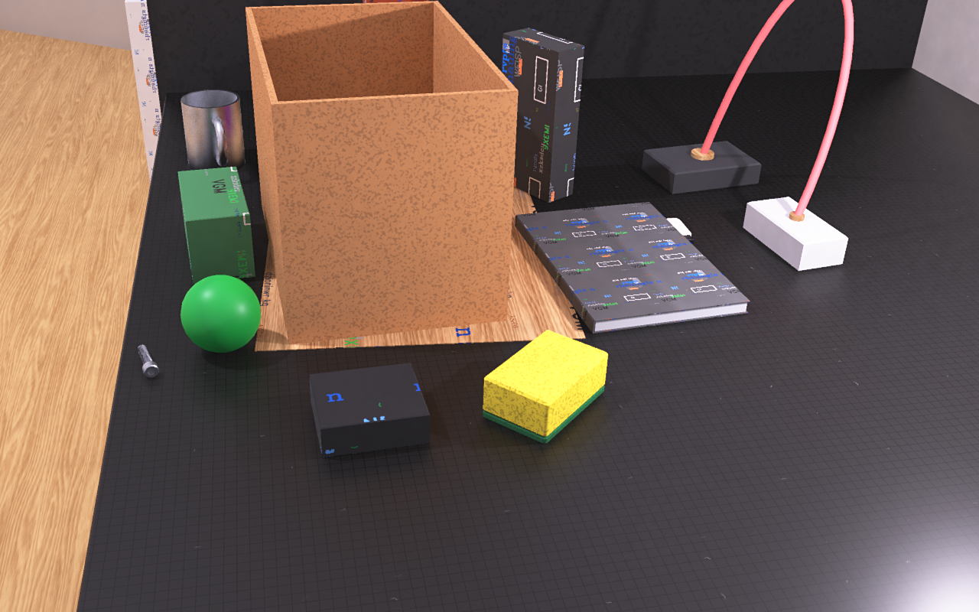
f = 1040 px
How far apart, point to point, are the box at (544, 109) and the ball at (220, 314)? A rough figure will do. Write numbers in words.
forty-six centimetres
How far apart, point to point, are pixel (231, 113) and the mug at (213, 129)? A rough figure will do. Write numbers in words.
three centimetres
How far apart, point to point, are pixel (172, 95) and the sponge at (544, 385)? A rough figure will do. Write numbers in words.
ninety-one centimetres
